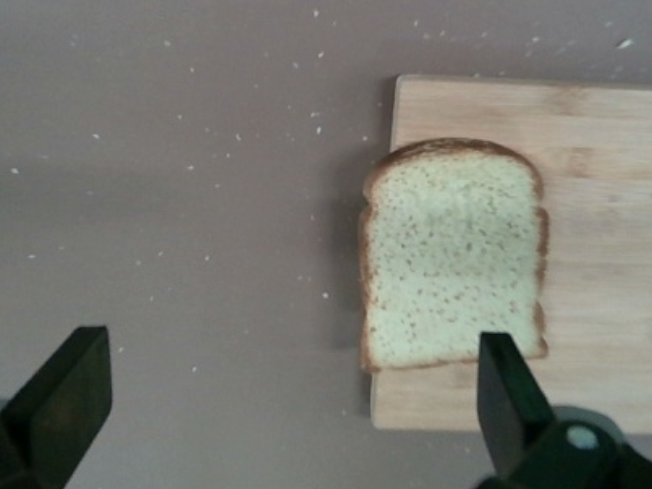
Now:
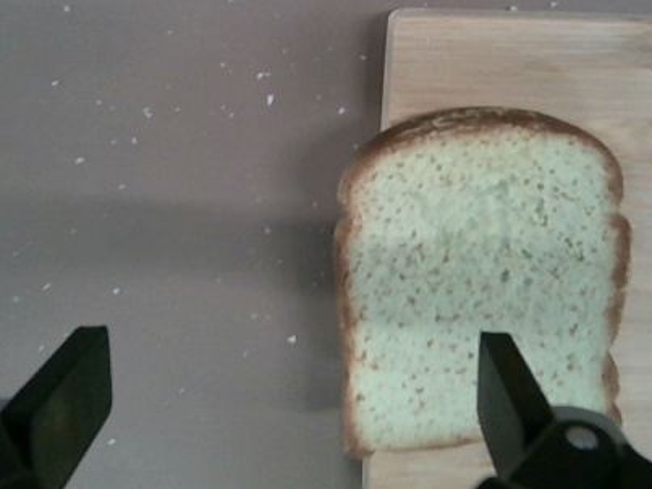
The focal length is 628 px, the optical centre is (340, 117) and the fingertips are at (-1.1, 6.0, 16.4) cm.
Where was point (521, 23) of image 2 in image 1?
[480, 85]
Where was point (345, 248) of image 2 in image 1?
[366, 226]
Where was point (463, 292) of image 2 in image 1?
[442, 256]
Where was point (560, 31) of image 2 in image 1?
[505, 91]
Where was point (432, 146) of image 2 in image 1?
[423, 161]
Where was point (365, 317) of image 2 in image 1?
[378, 272]
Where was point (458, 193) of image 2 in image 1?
[439, 192]
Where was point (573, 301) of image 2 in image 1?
[513, 265]
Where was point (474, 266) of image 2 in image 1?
[449, 239]
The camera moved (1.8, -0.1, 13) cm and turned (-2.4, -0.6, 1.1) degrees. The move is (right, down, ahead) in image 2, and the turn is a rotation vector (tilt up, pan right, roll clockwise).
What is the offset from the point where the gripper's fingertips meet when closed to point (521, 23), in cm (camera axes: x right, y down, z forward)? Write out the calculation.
Same point in image 1: (480, 85)
Lens distortion: small
With the camera's turn undone = (480, 85) rotated by (2.4, 0.6, -1.1) degrees = (486, 56)
Shift in x = 486 − 521 = -35 px
Pixels from centre = 486 − 340 = 146 px
Depth = (focal length × move right − pixels from centre × move ahead) / shift = (628 × 1.8 − 146 × 13) / (-35) = (1130.4 − 1898) / (-35) = -767.6 / (-35) = 21.9 cm
Right of the camera = (x − centre x) × depth / focal length = (521 − 340) × 21.9 / 628 = 6.3 cm
Down from the camera = (y − centre y) × depth / focal length = (23 − 117) × 21.9 / 628 = -3.3 cm
From the fingertips = (right, down, depth) − fingertips = (6.3, -3.3, 21.9) − (-1.1, 6.0, 16.4) = (7.4, -9.3, 5.5) cm
Between the fingers? no
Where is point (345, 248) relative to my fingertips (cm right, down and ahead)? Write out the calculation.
Same point in image 1: (366, 226)
Lens distortion: small
With the camera's turn undone = (366, 226) rotated by (2.4, 0.6, -1.1) degrees = (374, 199)
Shift in y = 199 − 248 = -49 px
Pixels from centre = 199 − 117 = 82 px
Depth = (focal length × move down − pixels from centre × move ahead) / shift = (628 × (-0.1) − 82 × 13) / (-49) = (-62.8 − 1066) / (-49) = -1128.8 / (-49) = 23.0 cm
Right of the camera = (x − centre x) × depth / focal length = (345 − 340) × 23.0 / 628 = 0.2 cm
Down from the camera = (y − centre y) × depth / focal length = (248 − 117) × 23.0 / 628 = 4.8 cm
From the fingertips = (right, down, depth) − fingertips = (0.2, 4.8, 23.0) − (-1.1, 6.0, 16.4) = (1.3, -1.2, 6.6) cm
Between the fingers? no
